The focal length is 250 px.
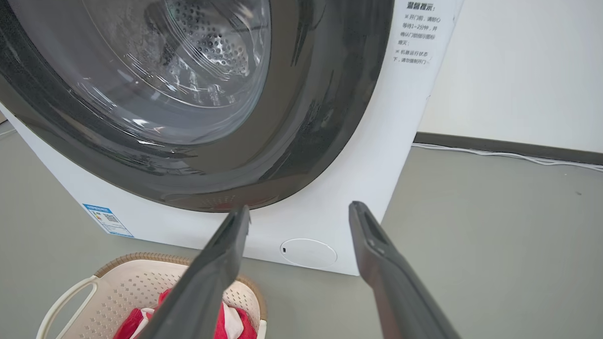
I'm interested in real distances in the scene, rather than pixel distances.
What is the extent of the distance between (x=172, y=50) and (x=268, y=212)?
0.257m

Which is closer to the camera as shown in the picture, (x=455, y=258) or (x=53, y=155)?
(x=53, y=155)

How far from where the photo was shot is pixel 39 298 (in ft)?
1.569

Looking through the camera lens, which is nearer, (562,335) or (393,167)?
(393,167)

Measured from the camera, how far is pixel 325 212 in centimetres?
37.0

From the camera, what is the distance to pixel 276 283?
0.497 metres

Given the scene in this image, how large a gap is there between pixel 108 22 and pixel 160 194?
0.738 feet

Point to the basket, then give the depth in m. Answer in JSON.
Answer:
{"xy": [129, 281], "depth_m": 0.409}

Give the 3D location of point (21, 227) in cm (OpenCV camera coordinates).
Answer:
(-76.7, 16.0, 62.2)

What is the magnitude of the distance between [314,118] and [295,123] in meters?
0.019

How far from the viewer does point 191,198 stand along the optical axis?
0.346m

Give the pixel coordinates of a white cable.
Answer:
[541,162]

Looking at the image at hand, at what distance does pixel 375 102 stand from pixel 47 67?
38.9 cm

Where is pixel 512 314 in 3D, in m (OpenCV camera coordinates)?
(0.389, 0.267, 0.449)

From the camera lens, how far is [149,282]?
43.5 centimetres

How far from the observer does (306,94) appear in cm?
20.6

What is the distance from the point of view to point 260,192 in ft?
0.998

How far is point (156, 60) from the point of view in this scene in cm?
28.7

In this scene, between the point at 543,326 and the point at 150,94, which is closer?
the point at 150,94
